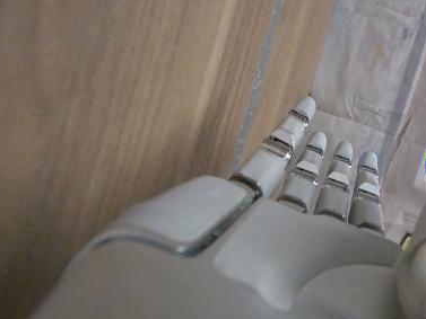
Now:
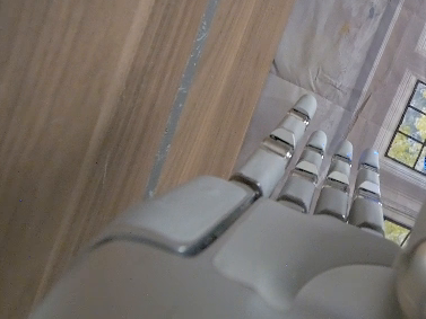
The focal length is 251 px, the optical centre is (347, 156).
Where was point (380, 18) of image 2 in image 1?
[414, 38]
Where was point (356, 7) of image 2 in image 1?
[388, 29]
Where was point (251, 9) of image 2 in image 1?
[294, 48]
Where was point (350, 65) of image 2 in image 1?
[387, 89]
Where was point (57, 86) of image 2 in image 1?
[140, 164]
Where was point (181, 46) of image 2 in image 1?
[240, 98]
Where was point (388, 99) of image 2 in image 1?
out of view
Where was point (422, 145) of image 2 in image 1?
out of view
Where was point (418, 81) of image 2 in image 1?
out of view
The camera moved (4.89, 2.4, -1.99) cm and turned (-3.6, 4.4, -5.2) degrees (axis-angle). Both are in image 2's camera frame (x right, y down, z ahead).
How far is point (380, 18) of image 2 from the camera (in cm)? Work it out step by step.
Match in image 1: (414, 38)
Lens distortion: small, but non-square pixels can throw off triangulation
Depth by eye ≈ 52.8 cm
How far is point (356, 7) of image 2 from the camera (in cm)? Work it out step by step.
Match in image 1: (388, 29)
Lens distortion: small, but non-square pixels can throw off triangulation
Depth by eye ≈ 52.6 cm
